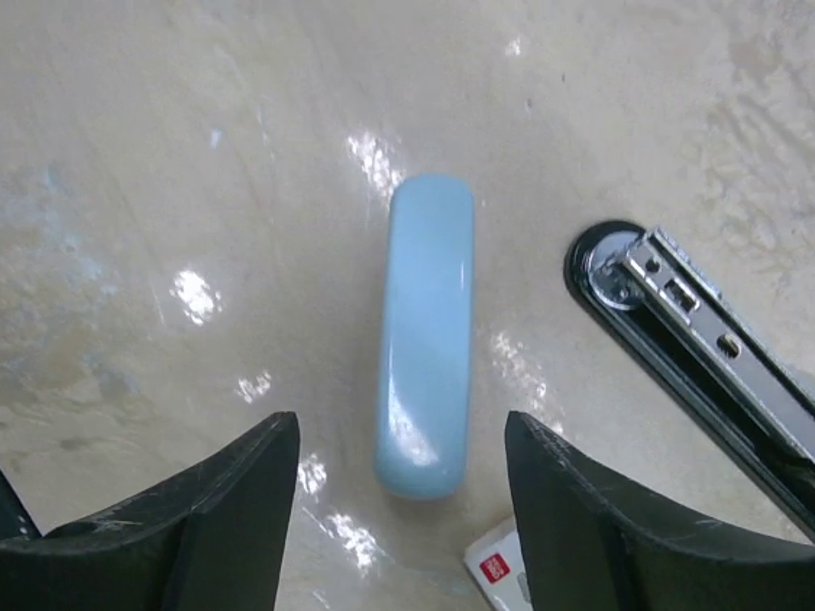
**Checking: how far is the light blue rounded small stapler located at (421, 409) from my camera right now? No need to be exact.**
0.17 metres

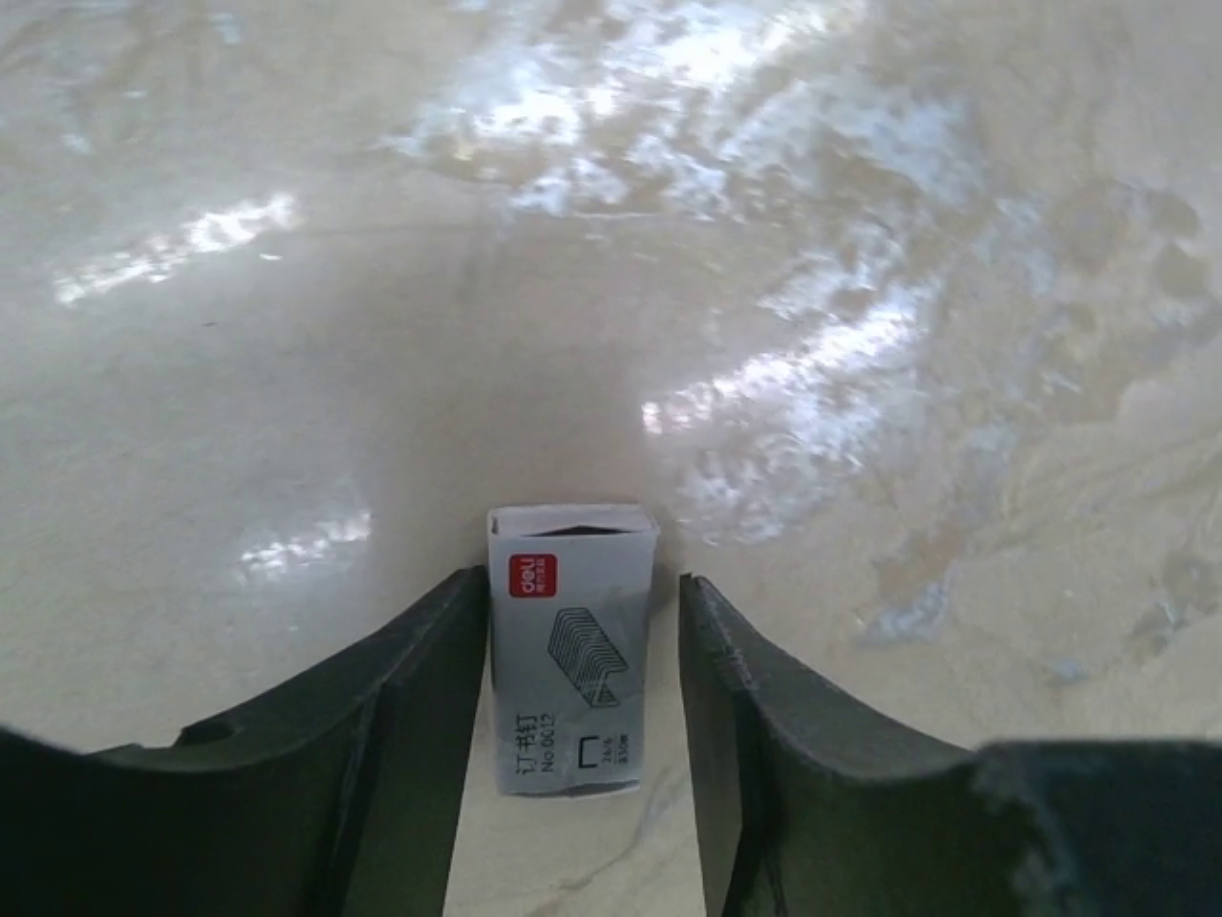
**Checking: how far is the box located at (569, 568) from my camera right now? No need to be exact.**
0.14 metres

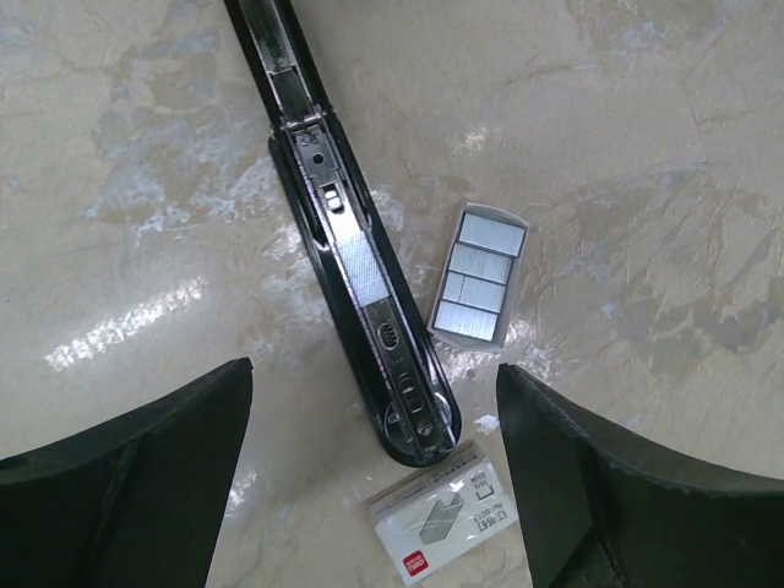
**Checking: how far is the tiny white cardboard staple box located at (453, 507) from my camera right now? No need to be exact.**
0.19 metres

